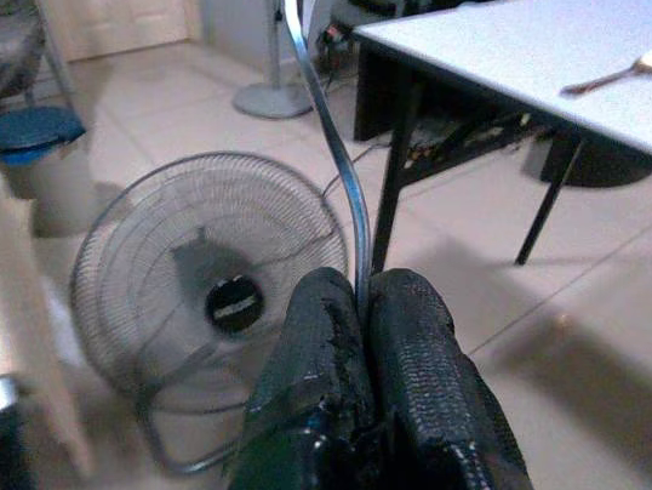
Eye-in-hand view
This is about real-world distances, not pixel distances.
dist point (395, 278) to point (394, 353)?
Approximately 26 millimeters.
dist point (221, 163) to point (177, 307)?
Approximately 230 millimeters.
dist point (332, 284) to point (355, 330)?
Approximately 13 millimeters.
